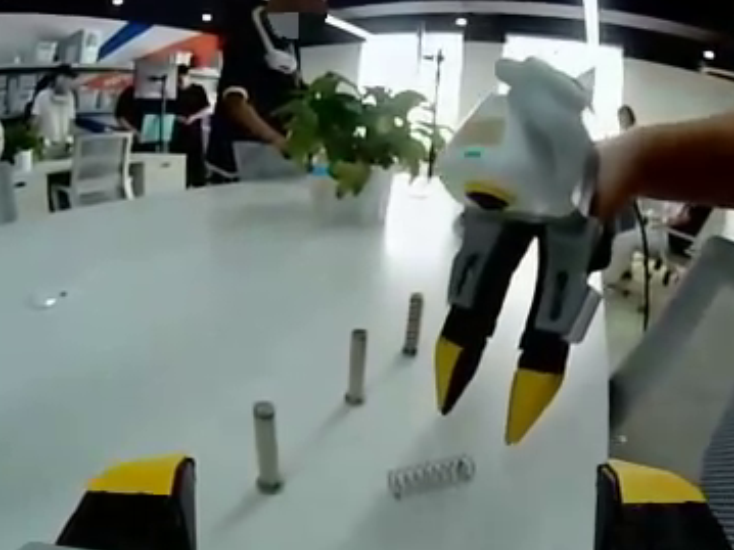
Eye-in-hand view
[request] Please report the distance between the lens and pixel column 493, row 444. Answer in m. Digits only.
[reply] 0.278
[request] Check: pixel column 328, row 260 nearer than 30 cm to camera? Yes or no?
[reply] No.
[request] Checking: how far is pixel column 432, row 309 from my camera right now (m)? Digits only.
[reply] 0.511
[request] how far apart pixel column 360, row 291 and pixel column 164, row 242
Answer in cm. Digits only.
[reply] 40.0
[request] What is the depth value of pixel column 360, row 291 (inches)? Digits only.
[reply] 21.9
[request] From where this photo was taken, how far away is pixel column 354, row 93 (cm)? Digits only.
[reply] 87.0
